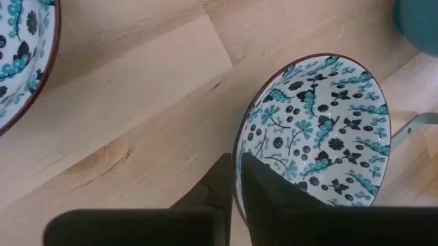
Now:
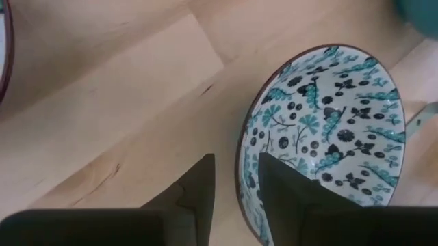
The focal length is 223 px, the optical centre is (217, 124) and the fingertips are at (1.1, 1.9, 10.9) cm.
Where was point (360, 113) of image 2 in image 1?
[351, 124]
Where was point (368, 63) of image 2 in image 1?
[363, 77]
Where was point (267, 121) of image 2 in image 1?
[265, 120]
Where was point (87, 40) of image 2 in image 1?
[110, 33]
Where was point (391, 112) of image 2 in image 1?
[380, 125]
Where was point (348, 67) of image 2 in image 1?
[345, 78]
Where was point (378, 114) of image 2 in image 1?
[368, 126]
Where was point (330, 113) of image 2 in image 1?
[325, 121]
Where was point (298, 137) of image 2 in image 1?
[292, 139]
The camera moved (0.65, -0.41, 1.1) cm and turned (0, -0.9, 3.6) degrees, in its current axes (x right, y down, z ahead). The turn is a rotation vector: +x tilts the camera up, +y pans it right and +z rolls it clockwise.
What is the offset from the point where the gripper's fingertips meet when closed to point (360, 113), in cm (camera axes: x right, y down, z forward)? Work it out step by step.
Match in image 1: (351, 124)
Lens distortion: small
With the camera's turn undone = (351, 124) rotated by (0, 0.9, -3.6) degrees = (356, 115)
Parallax in x = 356 - 360 = -4 px, too small to triangulate
Estimated depth ~ 14.2 cm
Right of the camera = (x - centre x) * depth / focal length = (360 - 217) * 14.2 / 223 = 9.1 cm
Down from the camera = (y - centre y) * depth / focal length = (113 - 124) * 14.2 / 223 = -0.7 cm
From the fingertips = (right, down, depth) - fingertips = (9.1, -0.7, 14.2) - (1.1, 1.9, 10.9) = (8.0, -2.6, 3.3) cm
Would the fingertips close on that exact spot? no
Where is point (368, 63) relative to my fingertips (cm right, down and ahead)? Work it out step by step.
Match in image 1: (363, 77)
Lens distortion: small
With the camera's turn undone = (363, 77) rotated by (0, 0.9, -3.6) degrees = (365, 67)
Parallax in y = 67 - 63 = 4 px, too small to triangulate
Estimated depth ~ 11.9 cm
Right of the camera = (x - centre x) * depth / focal length = (368 - 217) * 11.9 / 223 = 8.1 cm
Down from the camera = (y - centre y) * depth / focal length = (63 - 124) * 11.9 / 223 = -3.3 cm
From the fingertips = (right, down, depth) - fingertips = (8.1, -3.3, 11.9) - (1.1, 1.9, 10.9) = (7.0, -5.2, 1.0) cm
Would the fingertips close on that exact spot? no
